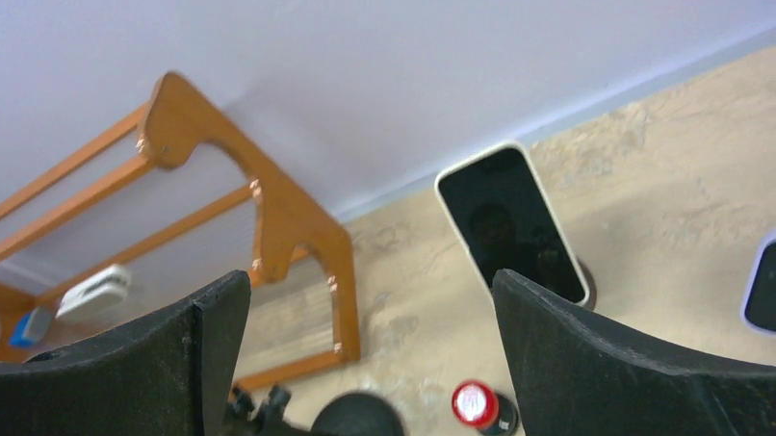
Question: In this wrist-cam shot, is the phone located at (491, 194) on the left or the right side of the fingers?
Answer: right

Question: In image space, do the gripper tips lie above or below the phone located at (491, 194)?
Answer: below

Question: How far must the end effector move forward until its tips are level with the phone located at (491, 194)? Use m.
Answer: 0.144 metres

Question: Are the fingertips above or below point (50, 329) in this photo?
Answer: above

